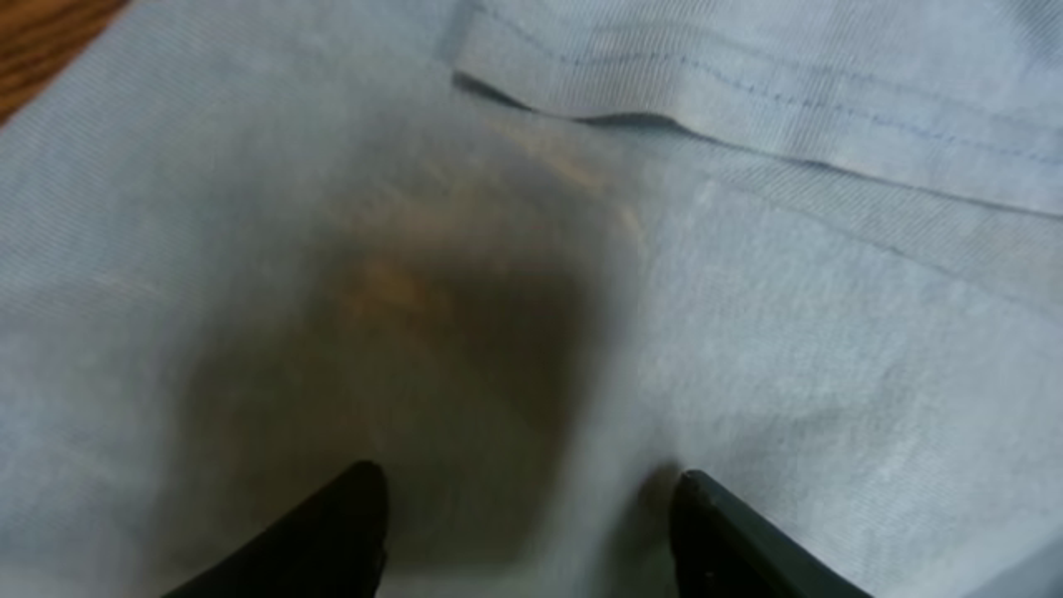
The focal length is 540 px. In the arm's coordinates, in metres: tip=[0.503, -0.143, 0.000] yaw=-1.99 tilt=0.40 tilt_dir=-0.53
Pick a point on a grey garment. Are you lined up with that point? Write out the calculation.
Grey garment: at (344, 264)
Spot straight below the gripper: (526, 486)
Gap right in the picture ≈ -0.032 m
Gap up in the picture ≈ 0.039 m
Picture right, in the arm's axes = (cos(yaw), sin(yaw)) = (cos(-1.99), sin(-1.99)) = (-0.407, -0.913)
Picture up, in the arm's axes = (-sin(yaw), cos(yaw)) = (0.913, -0.407)
Move = gap right * picture right + gap up * picture up = -0.032 * (-0.407, -0.913) + 0.039 * (0.913, -0.407) = (0.049, 0.013) m
Goal = tip + move = (0.503, -0.143) + (0.049, 0.013) = (0.552, -0.130) m
Length of the move = sqrt(0.049^2 + 0.013^2) = 0.051 m
Lined up (within 0.02 m)? 0.051 >= 0.02, so no
